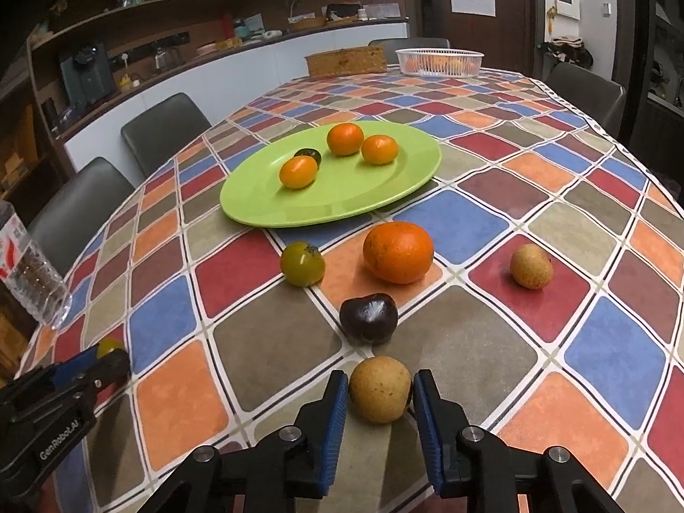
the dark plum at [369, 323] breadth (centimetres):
3.0
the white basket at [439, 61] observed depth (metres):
0.582
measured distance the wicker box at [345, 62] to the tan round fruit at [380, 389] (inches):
38.9
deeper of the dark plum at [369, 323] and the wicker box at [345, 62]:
wicker box
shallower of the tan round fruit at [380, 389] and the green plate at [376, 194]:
tan round fruit
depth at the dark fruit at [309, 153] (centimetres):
25.9
